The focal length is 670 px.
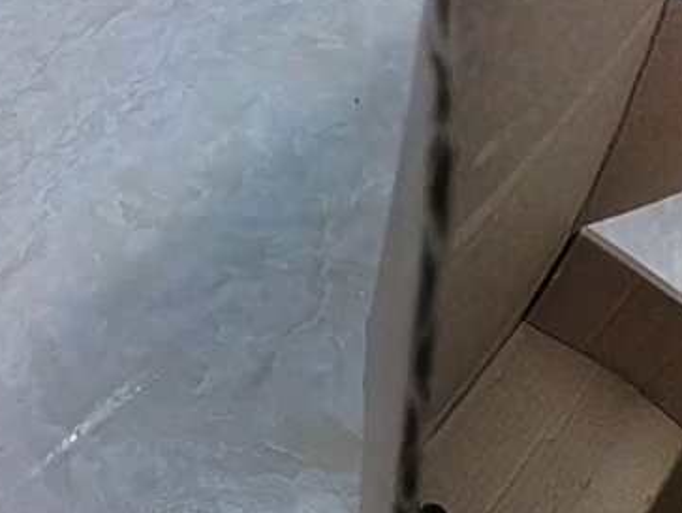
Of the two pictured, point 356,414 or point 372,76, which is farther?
point 372,76

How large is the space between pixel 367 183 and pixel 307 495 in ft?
0.470

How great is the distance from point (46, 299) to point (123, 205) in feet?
0.190

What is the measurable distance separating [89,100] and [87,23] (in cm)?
7.4

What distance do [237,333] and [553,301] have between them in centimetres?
12.5

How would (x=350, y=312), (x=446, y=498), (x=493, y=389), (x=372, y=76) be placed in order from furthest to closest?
1. (x=372, y=76)
2. (x=350, y=312)
3. (x=493, y=389)
4. (x=446, y=498)

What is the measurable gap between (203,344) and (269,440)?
0.160 feet

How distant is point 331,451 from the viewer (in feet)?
0.787

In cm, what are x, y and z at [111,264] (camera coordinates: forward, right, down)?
(28.6, -10.2, 0.4)

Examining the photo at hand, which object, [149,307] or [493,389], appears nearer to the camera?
[493,389]

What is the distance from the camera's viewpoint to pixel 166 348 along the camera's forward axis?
26.4 cm

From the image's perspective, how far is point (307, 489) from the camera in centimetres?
23.3

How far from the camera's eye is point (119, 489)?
0.765 ft

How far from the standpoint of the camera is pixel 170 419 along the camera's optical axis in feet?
0.812

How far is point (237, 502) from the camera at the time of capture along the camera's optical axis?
23.0 centimetres

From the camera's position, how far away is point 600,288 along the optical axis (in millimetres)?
220

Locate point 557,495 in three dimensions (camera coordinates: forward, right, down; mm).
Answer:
(221, 76, 87)

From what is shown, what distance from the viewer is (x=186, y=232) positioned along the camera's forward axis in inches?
11.57

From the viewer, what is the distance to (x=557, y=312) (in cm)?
24.2

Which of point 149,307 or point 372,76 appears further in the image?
point 372,76

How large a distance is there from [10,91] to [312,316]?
0.232 m

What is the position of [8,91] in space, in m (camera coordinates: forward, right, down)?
(0.350, -0.198, -0.093)

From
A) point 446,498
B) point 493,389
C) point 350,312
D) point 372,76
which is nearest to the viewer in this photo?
point 446,498
